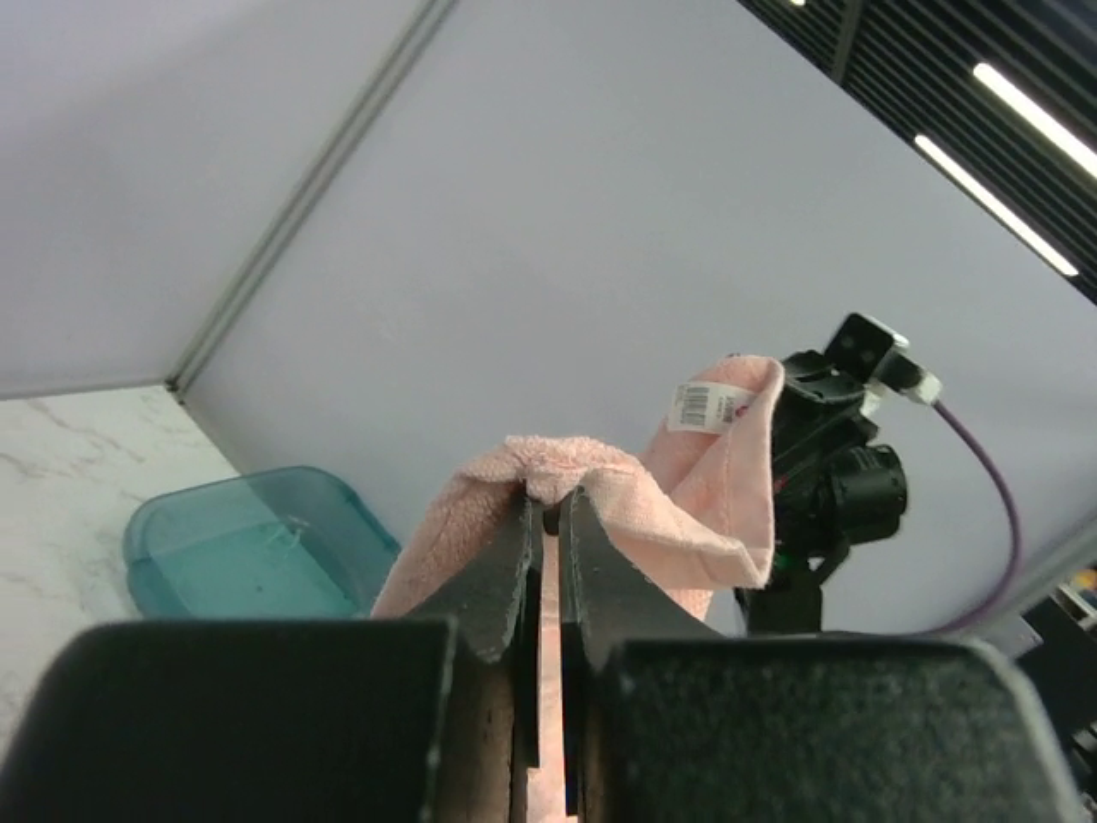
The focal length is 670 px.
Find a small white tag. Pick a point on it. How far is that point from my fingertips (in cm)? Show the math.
Where the fingertips would meet: pixel (550, 498), depth ≈ 14.9 cm
Small white tag: pixel (707, 407), depth ≈ 37.8 cm
Forward = object depth - fingertip depth = 37.8 - 14.9 = 22.9 cm
Right of the fingertips ≈ 8.5 cm
Down from the fingertips ≈ -2.3 cm
Straight-line distance = sqrt(forward^2 + right^2 + down^2) = sqrt(22.9^2 + 8.5^2 + (-2.3)^2) = 24.5 cm
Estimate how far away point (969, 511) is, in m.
0.805
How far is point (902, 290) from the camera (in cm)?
78.6
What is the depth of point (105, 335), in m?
0.895
